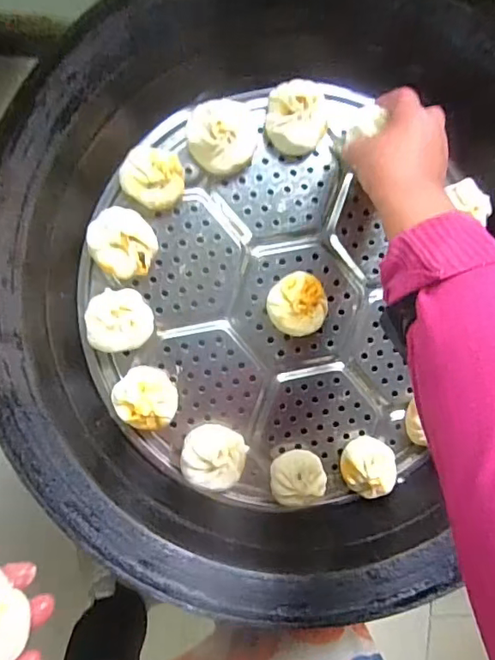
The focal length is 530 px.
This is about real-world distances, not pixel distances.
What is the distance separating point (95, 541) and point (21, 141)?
1.130ft

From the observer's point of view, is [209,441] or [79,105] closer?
[79,105]

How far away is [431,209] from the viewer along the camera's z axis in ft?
1.31

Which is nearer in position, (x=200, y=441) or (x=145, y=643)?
(x=200, y=441)

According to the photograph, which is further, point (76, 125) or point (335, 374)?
point (335, 374)

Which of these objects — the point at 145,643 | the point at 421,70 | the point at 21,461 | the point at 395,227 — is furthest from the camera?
the point at 145,643

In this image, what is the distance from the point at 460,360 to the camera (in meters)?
0.32

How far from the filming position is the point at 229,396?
0.56 metres

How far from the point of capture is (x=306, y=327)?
0.53 metres

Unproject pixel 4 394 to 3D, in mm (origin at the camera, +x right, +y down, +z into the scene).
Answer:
(-206, 55, 448)

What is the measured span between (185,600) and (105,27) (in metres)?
0.49

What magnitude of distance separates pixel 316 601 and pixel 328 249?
35.5 cm

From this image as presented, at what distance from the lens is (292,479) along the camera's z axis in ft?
1.74

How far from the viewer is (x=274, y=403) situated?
1.849 ft

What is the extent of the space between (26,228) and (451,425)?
37.2 cm

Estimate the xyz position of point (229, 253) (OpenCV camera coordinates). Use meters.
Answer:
(-0.019, -0.079, 0.554)

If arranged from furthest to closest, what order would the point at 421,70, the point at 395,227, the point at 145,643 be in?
the point at 145,643
the point at 421,70
the point at 395,227

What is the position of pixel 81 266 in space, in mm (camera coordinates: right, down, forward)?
(-164, -63, 527)

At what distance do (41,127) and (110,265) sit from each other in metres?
0.13

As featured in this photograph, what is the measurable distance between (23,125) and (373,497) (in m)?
0.48

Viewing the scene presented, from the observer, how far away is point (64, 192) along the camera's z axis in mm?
484

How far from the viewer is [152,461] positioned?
0.54m

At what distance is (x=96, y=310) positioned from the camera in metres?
0.51
